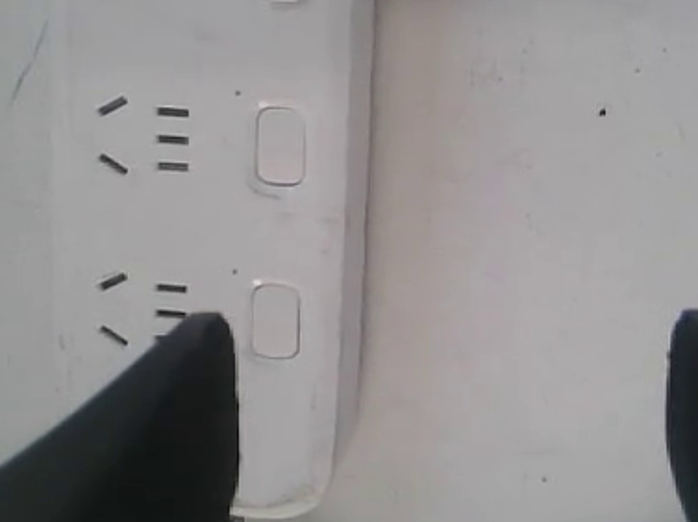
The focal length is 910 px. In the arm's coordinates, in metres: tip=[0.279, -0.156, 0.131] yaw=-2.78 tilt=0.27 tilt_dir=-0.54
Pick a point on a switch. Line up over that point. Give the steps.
Switch: at (276, 321)
Where the gripper would land: (521, 194)
Gap right in the image: about -0.056 m
Gap up in the image: about -0.026 m
Image right, in the arm's axes = (cos(yaw), sin(yaw)) = (cos(-2.78), sin(-2.78)) = (-0.935, -0.354)
Image up, in the arm's axes = (-sin(yaw), cos(yaw)) = (0.354, -0.935)
Move = gap right * image right + gap up * image up = -0.056 * (-0.935, -0.354) + (-0.026) * (0.354, -0.935) = (0.043, 0.044) m
Target = tip + move = (0.279, -0.156) + (0.043, 0.044) = (0.322, -0.112) m
Length of the move = sqrt(0.043^2 + 0.044^2) = 0.062 m
Lined up before moving (within 0.02 m)? 0.062 >= 0.02, so no
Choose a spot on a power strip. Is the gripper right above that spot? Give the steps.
Power strip: at (219, 12)
Where the gripper would land: (521, 194)
Gap right in the image: about -0.068 m
Gap up in the image: about 0.047 m
Image right, in the arm's axes = (cos(yaw), sin(yaw)) = (cos(-2.78), sin(-2.78)) = (-0.935, -0.354)
Image up, in the arm's axes = (-sin(yaw), cos(yaw)) = (0.354, -0.935)
Move = gap right * image right + gap up * image up = -0.068 * (-0.935, -0.354) + 0.047 * (0.354, -0.935) = (0.080, -0.020) m
Target = tip + move = (0.279, -0.156) + (0.080, -0.020) = (0.359, -0.176) m
Length of the move = sqrt(0.080^2 + (-0.020)^2) = 0.082 m
Lined up (within 0.02 m)? 0.082 >= 0.02, so no
